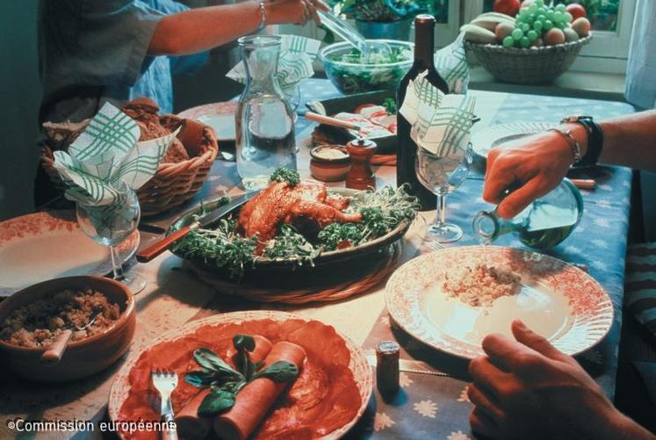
the ceramic dish seen at column 294, row 265 camera depth: 1.4 metres
the floral rimmed plate seen at column 535, row 302 distance to camera: 1.4 metres
the glass carafe seen at column 263, row 114 z-depth: 1.8 metres
straight-line distance the spot at column 613, row 146 to the dark wine bottle seen at column 403, row 125: 0.3 metres
distance the ceramic dish seen at column 294, row 265 to the glass carafe seen at column 263, row 114: 0.4 metres
depth to the spot at column 504, row 114: 2.2 metres
